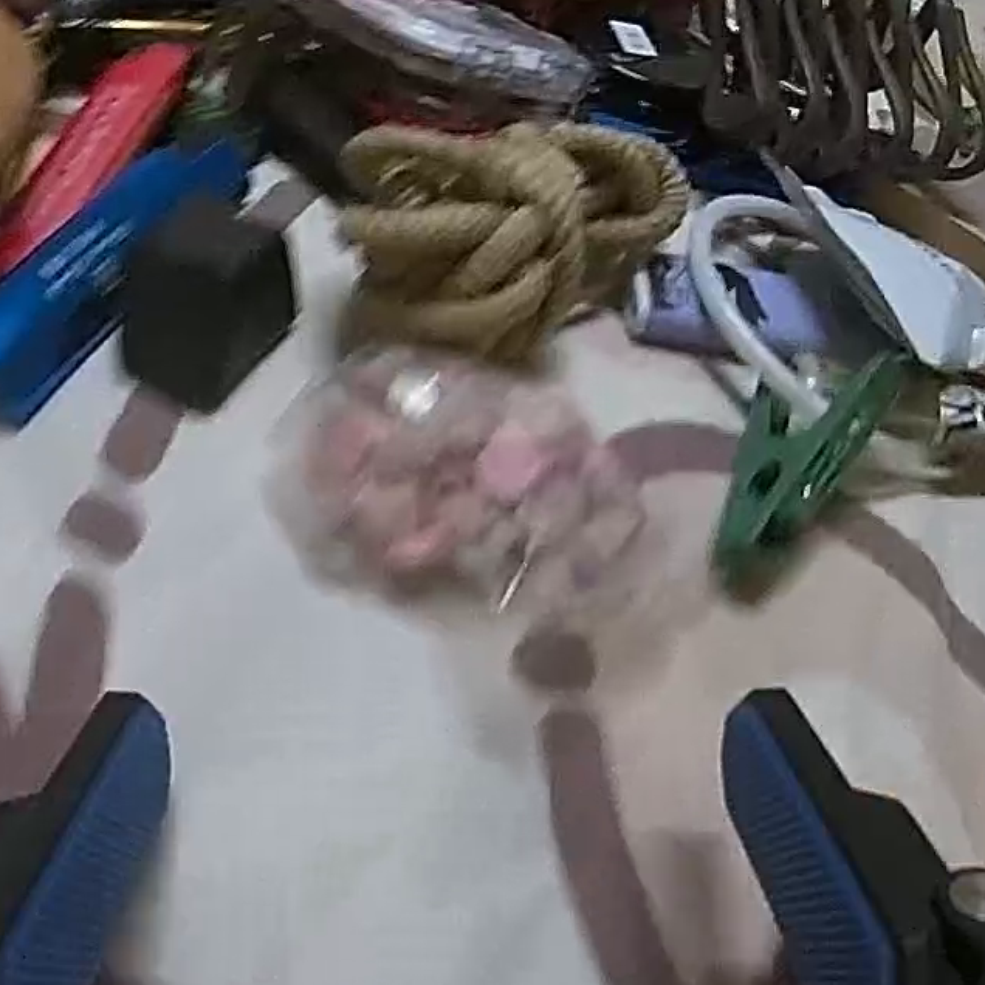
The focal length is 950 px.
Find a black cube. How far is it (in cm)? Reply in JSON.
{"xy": [205, 284], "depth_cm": 16.0}
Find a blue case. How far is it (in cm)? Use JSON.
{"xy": [50, 312], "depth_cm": 16.4}
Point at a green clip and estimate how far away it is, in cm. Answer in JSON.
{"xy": [790, 465], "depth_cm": 16.4}
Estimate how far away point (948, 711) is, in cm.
15.5
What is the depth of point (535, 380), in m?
0.184
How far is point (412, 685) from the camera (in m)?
0.142
